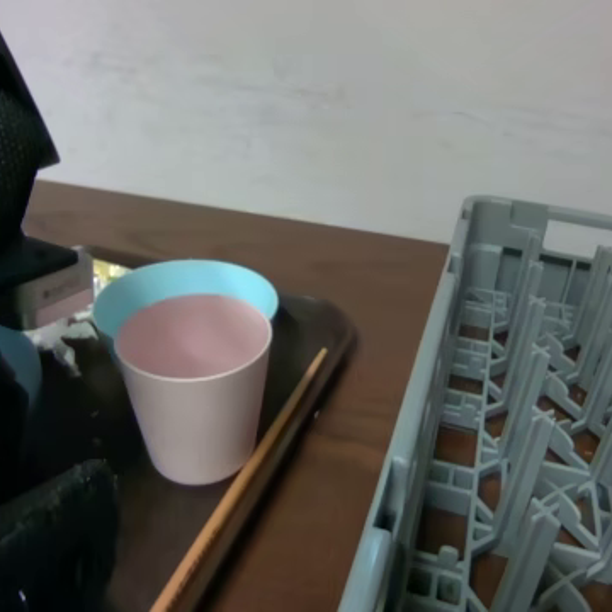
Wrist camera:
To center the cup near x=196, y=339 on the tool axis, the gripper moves 4.0 in left and 2.9 in down.
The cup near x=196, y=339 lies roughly 9.2 in from the fingertips.
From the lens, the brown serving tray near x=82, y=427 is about 12.7 in away.
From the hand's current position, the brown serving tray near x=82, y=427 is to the left.
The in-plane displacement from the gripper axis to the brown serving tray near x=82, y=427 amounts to 6.9 in left and 5.1 in down.
